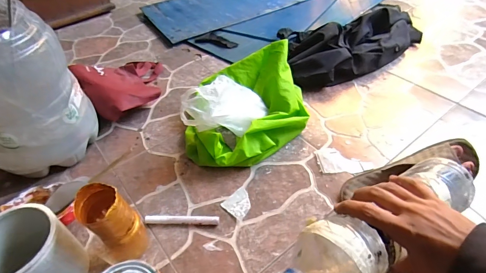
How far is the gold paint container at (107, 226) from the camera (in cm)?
50.3
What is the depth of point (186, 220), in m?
0.574
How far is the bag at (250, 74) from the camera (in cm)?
72.2
